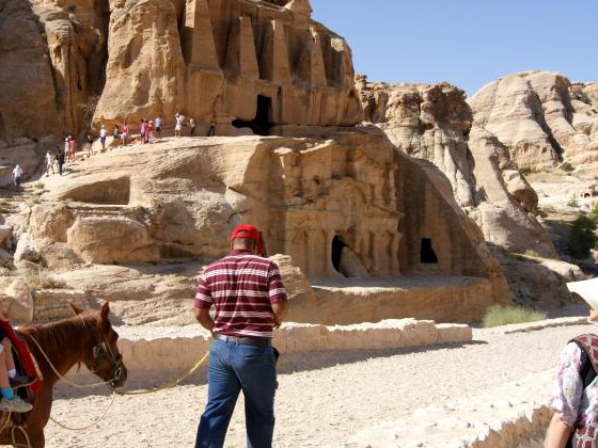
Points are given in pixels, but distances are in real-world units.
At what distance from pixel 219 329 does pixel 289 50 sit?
29.4 meters

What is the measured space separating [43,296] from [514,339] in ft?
39.5

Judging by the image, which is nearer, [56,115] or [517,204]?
[56,115]

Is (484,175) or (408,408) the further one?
(484,175)

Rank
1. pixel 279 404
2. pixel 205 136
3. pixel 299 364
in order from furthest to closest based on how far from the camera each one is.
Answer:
pixel 205 136 > pixel 299 364 > pixel 279 404

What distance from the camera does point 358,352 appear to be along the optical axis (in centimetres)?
1481

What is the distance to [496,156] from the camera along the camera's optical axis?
1919 inches

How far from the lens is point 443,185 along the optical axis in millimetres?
33659

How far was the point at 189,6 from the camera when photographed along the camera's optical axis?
2960 cm

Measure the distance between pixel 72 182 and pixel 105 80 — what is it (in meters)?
9.82

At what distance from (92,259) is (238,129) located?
12.3 metres

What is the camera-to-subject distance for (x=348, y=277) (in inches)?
1085

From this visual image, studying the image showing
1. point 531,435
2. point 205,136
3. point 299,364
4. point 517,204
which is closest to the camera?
point 531,435

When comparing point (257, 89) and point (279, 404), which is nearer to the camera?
point (279, 404)

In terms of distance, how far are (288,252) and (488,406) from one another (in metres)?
17.3

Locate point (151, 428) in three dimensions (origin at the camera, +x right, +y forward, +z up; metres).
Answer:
(-1.78, 8.37, -2.47)

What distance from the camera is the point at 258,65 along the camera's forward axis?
104 feet

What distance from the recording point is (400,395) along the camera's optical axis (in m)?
11.0

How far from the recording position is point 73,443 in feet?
24.7

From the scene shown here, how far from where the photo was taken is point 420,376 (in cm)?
1290

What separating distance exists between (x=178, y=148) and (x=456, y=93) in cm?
2990

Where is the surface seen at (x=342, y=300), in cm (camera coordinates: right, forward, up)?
(136, 2233, -242)

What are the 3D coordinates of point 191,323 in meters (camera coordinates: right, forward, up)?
(-2.65, 17.25, -2.47)
